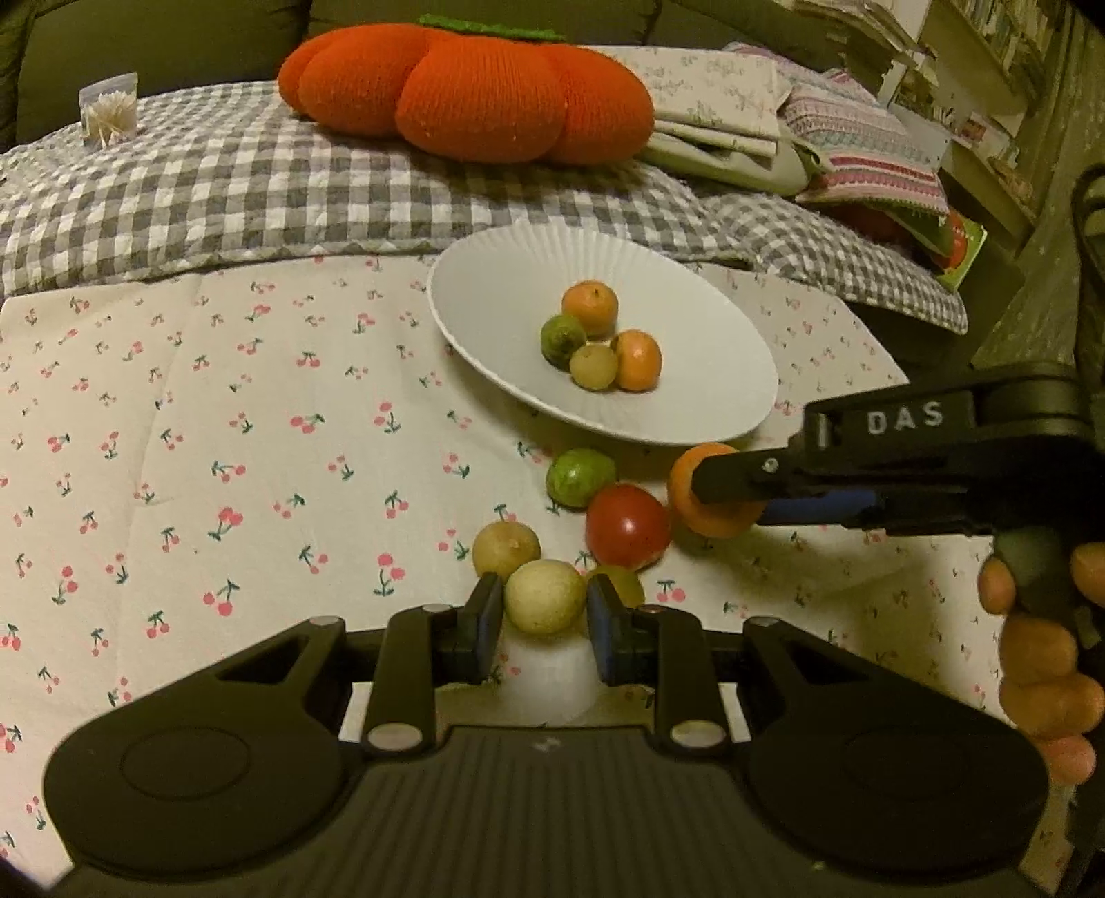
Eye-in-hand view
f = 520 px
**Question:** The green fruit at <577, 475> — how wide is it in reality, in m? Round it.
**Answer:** The physical width of the green fruit at <577, 475> comes out to 0.03 meters.

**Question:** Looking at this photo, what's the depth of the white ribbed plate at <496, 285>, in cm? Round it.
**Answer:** The camera is separated from the white ribbed plate at <496, 285> by 30 centimeters.

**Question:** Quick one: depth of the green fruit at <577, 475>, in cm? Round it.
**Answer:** From where the picture was taken, the green fruit at <577, 475> is about 22 centimeters away.

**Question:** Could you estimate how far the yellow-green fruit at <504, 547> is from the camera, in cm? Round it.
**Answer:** From where the picture was taken, the yellow-green fruit at <504, 547> is about 19 centimeters away.

